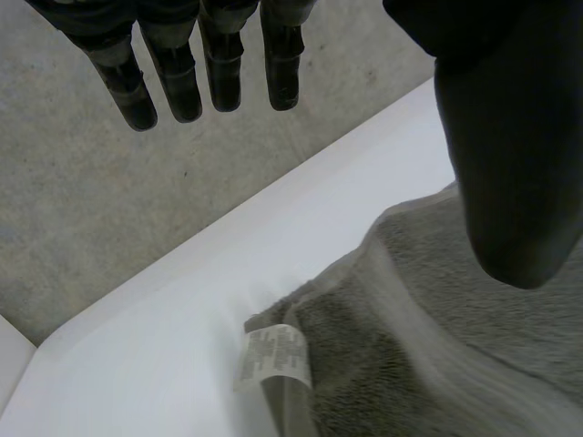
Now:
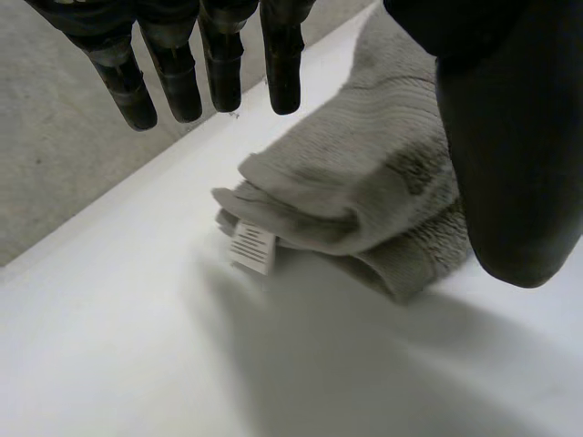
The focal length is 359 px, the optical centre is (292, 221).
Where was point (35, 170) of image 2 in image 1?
[182, 182]
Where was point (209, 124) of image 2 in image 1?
[337, 147]
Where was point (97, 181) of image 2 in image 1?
[230, 195]
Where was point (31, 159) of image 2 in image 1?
[180, 172]
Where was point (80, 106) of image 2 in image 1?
[225, 126]
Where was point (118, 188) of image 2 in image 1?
[251, 204]
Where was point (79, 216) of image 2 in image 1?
[214, 226]
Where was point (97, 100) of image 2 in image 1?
[240, 121]
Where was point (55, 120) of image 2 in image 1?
[203, 138]
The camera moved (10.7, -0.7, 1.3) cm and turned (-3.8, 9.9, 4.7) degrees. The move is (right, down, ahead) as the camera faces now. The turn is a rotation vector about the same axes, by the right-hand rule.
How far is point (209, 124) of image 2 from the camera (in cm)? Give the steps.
Same point in image 1: (337, 147)
Lens distortion: small
Corrected for the turn = (337, 147) rotated by (3.8, -9.9, -4.7) degrees = (268, 121)
Disparity in x = 268 - 209 = 59 px
Pixels from centre = 268 - 292 = -24 px
Depth = (focal length × move right - pixels from centre × move ahead) / disparity = (359 × 10.7 - (-24) × 1.3) / 59 = (3841.3 - (-31.2)) / 59 = 3872.5 / 59 = 65.6 cm
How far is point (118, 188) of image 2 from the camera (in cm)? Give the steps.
Same point in image 1: (251, 204)
Lens distortion: small
Corrected for the turn = (251, 204) rotated by (3.8, -9.9, -4.7) degrees = (184, 185)
Disparity in x = 184 - 118 = 66 px
Pixels from centre = 184 - 292 = -108 px
Depth = (focal length × move right - pixels from centre × move ahead) / disparity = (359 × 10.7 - (-108) × 1.3) / 66 = (3841.3 - (-140.4)) / 66 = 3981.7 / 66 = 60.3 cm
